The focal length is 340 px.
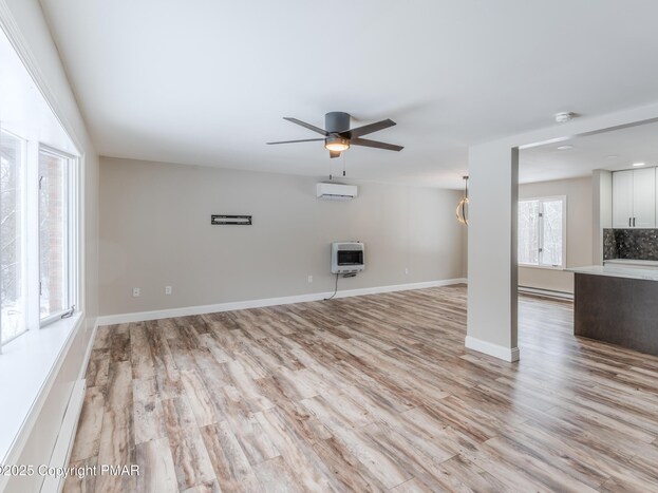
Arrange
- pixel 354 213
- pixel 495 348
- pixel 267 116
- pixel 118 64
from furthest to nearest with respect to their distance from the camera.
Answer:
1. pixel 354 213
2. pixel 495 348
3. pixel 267 116
4. pixel 118 64

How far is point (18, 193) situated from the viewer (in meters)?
2.27

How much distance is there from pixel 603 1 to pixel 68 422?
144 inches

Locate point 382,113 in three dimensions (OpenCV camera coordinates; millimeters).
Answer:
(466, -1153, 2917)

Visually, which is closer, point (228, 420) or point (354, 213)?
point (228, 420)

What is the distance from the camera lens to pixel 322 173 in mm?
6141

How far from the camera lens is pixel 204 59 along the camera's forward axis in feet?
6.76

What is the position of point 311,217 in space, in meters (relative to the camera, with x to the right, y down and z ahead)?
(-0.34, -0.55, 6.45)

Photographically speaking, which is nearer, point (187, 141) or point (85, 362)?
point (85, 362)

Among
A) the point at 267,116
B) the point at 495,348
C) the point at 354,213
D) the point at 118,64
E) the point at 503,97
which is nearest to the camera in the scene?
the point at 118,64

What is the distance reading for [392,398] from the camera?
2763 mm

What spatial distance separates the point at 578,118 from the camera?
2.97 meters

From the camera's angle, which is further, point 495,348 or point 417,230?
point 417,230

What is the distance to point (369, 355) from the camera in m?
3.74

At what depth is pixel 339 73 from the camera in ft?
7.23

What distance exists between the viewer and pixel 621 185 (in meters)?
5.52

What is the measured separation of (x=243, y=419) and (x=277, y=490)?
75 centimetres

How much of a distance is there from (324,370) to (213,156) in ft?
10.7

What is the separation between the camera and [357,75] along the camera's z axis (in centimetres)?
223

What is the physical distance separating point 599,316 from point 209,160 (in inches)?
221

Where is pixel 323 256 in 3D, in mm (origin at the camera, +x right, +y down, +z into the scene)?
(-104, 187, 6617)

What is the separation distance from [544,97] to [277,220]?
4433 millimetres

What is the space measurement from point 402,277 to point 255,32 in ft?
21.3
